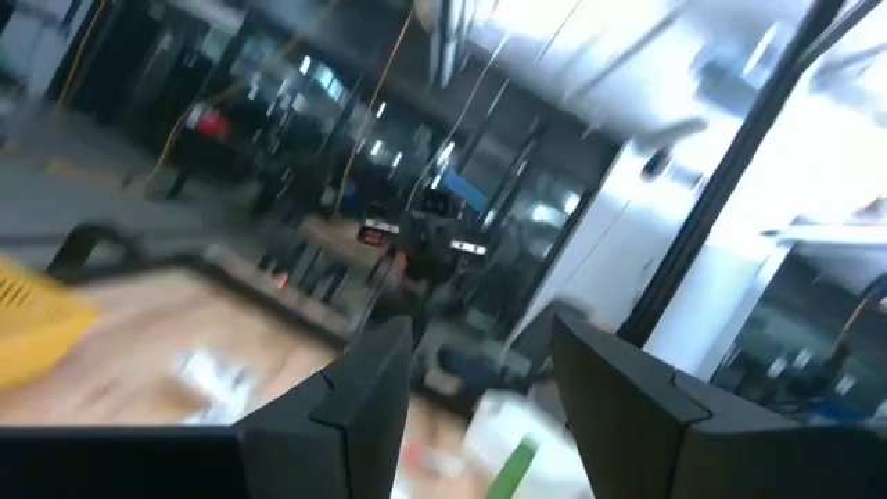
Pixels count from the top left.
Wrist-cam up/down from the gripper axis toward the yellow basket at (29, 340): down
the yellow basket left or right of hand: left
